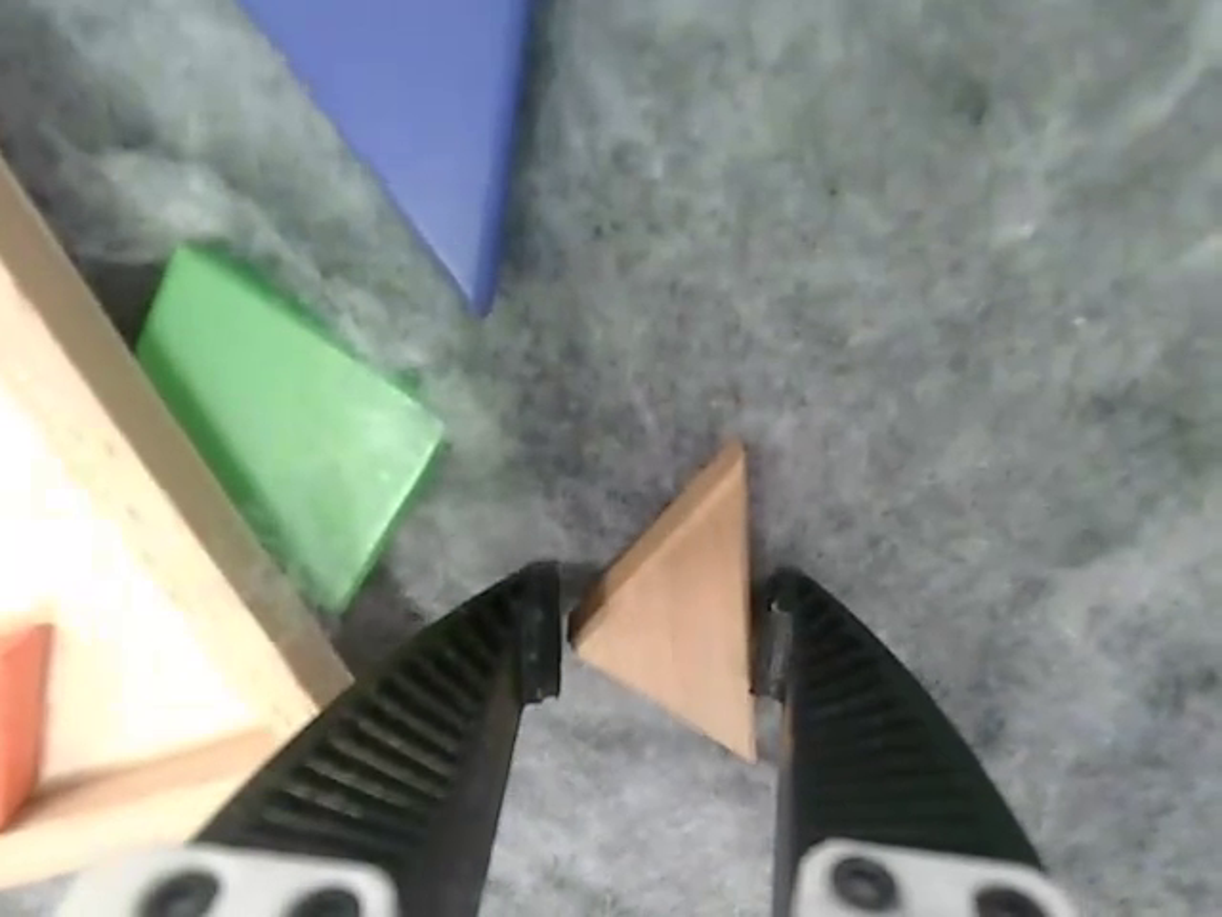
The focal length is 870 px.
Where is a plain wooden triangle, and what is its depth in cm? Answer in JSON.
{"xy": [678, 612], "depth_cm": 11.4}
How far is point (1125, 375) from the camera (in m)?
0.10
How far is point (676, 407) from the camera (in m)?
0.11
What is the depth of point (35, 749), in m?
0.14
